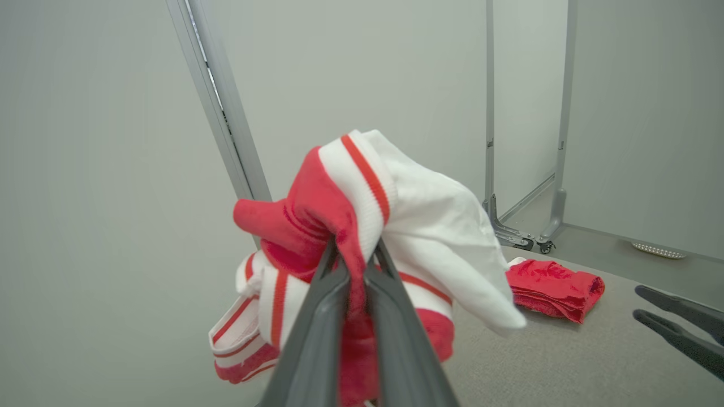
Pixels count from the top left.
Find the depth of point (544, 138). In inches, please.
57.2 in
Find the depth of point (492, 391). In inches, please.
14.7 in
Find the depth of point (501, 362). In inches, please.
16.2 in
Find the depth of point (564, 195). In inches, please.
45.4 in
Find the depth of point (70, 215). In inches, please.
16.0 in
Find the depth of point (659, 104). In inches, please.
31.7 in
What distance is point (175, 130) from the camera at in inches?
18.7 in
